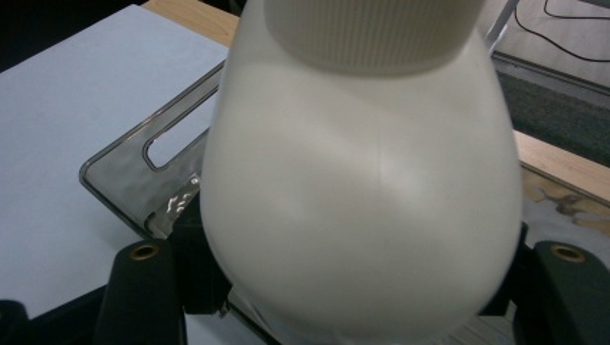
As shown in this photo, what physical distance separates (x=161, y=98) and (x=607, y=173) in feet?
1.413

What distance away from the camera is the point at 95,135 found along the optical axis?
11.07 inches

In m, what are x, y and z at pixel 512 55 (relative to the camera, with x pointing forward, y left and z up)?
(1.351, -0.908, 0.509)

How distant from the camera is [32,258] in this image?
8.63 inches

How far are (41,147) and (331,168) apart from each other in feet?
1.047

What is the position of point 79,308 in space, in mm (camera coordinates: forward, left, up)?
(66, 48, -29)

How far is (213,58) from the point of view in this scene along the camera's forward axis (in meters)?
0.344

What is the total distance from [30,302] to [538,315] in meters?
0.272

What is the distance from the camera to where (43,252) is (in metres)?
0.222

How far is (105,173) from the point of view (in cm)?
17.2

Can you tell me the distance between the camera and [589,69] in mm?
1308

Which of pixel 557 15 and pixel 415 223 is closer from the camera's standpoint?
pixel 415 223

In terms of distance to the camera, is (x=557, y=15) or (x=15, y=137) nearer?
(x=15, y=137)

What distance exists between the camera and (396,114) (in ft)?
0.212

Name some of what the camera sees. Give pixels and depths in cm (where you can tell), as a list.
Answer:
- cream pump bottle [360, 201]: 5.8 cm
- clear grey tray [123, 168]

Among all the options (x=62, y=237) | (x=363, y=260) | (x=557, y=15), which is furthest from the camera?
(x=557, y=15)

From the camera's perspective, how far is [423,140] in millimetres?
64

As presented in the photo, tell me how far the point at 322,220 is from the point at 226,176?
0.023 metres
